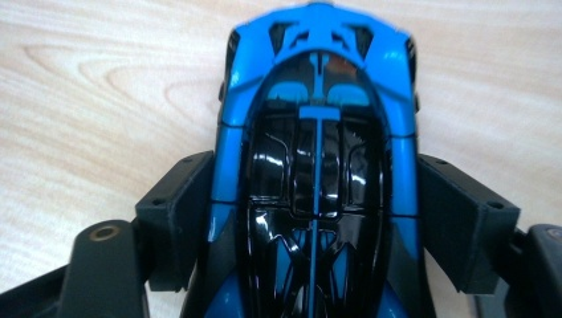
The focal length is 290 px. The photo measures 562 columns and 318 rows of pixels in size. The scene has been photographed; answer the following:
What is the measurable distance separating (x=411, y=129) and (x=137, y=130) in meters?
0.106

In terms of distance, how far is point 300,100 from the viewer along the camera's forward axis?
8.1 centimetres

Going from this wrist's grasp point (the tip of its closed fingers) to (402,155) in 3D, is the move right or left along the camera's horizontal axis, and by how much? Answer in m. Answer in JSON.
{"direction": "right", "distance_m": 0.023}

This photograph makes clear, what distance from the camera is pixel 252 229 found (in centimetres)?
7.3

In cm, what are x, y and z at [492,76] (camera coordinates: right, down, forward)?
(9.1, -3.6, 12.3)

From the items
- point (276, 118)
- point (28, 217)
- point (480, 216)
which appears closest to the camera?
point (480, 216)

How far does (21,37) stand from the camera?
0.140 m

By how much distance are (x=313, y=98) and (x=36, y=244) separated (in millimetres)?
116

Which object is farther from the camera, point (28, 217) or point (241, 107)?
point (28, 217)

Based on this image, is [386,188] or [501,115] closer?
[386,188]

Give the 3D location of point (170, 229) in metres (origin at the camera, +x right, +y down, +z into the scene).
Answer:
(-0.024, 0.015, 0.061)

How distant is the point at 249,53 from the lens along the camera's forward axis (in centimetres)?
8.5

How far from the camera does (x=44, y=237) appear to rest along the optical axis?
10.9 cm

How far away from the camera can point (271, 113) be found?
82 mm

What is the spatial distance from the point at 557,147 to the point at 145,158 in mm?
164

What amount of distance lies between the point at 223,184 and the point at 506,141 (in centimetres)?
11.3

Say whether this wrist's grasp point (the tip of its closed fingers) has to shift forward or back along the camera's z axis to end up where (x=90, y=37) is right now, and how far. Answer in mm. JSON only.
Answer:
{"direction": "forward", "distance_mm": 26}

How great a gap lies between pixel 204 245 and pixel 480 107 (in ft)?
0.394

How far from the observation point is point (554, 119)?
11.6 centimetres

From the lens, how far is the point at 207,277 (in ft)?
0.221

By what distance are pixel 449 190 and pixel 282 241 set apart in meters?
0.042

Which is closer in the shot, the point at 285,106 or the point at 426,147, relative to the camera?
the point at 285,106

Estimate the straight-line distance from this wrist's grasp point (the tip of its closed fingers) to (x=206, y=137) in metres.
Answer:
0.043

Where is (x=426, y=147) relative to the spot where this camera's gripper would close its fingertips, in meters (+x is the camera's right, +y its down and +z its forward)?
(0.049, -0.011, 0.002)

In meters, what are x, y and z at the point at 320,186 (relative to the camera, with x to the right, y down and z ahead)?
(0.010, 0.007, 0.074)

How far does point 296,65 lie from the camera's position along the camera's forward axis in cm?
8.5

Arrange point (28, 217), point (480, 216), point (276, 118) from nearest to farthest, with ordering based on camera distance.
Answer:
point (480, 216) → point (276, 118) → point (28, 217)
